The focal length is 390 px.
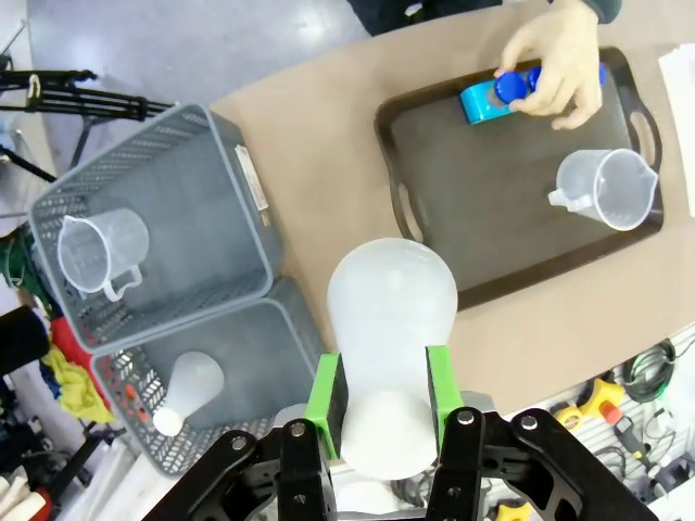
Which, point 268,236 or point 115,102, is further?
point 115,102

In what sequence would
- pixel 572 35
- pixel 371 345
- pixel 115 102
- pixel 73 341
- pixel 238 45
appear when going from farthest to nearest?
1. pixel 73 341
2. pixel 238 45
3. pixel 115 102
4. pixel 572 35
5. pixel 371 345

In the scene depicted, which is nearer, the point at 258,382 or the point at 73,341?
the point at 258,382

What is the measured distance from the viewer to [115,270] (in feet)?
1.448

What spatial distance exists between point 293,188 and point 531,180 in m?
0.319

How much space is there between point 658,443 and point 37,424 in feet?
9.716

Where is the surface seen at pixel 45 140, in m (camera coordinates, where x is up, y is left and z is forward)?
(0.572, 1.382, 1.340)

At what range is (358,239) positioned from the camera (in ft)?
1.712

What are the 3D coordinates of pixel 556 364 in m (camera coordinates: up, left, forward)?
(-0.156, -0.330, 0.559)

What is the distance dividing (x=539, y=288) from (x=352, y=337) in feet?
1.443

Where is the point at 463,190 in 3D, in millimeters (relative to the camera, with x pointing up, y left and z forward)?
(99, -148, 494)

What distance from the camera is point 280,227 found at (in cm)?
52.2

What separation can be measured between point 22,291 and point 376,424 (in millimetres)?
1957

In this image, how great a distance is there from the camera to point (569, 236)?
1.642 feet

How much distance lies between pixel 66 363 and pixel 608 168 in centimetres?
189.2

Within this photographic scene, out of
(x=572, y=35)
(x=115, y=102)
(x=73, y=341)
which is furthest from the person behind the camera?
(x=73, y=341)

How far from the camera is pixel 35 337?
46.53 inches

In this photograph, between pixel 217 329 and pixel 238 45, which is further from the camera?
pixel 238 45

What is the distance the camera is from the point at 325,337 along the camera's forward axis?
56.1 centimetres

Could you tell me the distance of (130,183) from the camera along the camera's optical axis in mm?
506

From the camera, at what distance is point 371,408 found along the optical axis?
0.425ft

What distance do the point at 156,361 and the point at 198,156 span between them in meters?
0.333

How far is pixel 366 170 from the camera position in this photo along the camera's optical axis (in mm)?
498
